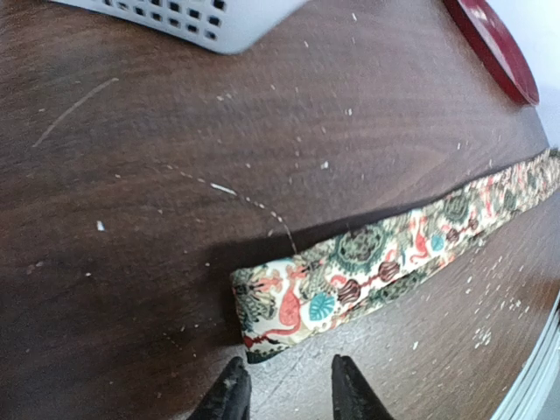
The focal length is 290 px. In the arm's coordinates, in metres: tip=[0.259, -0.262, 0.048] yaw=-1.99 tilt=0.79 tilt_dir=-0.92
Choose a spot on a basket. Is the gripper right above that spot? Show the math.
Basket: pixel (224, 26)
Spot straight below the gripper: (266, 355)
Gap right in the picture ≈ -0.033 m
Gap up in the picture ≈ 0.144 m
Picture right, in the arm's axes = (cos(yaw), sin(yaw)) = (cos(-1.99), sin(-1.99)) = (-0.407, -0.913)
Picture up, in the arm's axes = (-sin(yaw), cos(yaw)) = (0.913, -0.407)
Move = gap right × picture right + gap up × picture up = -0.033 × (-0.407, -0.913) + 0.144 × (0.913, -0.407) = (0.145, -0.028) m
New position = tip + move = (0.259, -0.262) + (0.145, -0.028) = (0.404, -0.290) m
Length of the move = √(0.145² + (-0.028)²) = 0.148 m
Lined up (within 0.02 m)? 0.148 ≥ 0.02, so no
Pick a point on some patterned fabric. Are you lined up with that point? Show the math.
Patterned fabric: pixel (296, 297)
Spot straight below the gripper: (266, 355)
Gap right in the picture ≈ 0.014 m
Gap up in the picture ≈ 0.025 m
Picture right, in the arm's axes = (cos(yaw), sin(yaw)) = (cos(-1.99), sin(-1.99)) = (-0.407, -0.913)
Picture up, in the arm's axes = (-sin(yaw), cos(yaw)) = (0.913, -0.407)
Move = gap right × picture right + gap up × picture up = 0.014 × (-0.407, -0.913) + 0.025 × (0.913, -0.407) = (0.017, -0.023) m
New position = tip + move = (0.259, -0.262) + (0.017, -0.023) = (0.276, -0.285) m
Length of the move = √(0.017² + (-0.023)²) = 0.029 m
Lined up (within 0.02 m)? 0.029 ≥ 0.02, so no
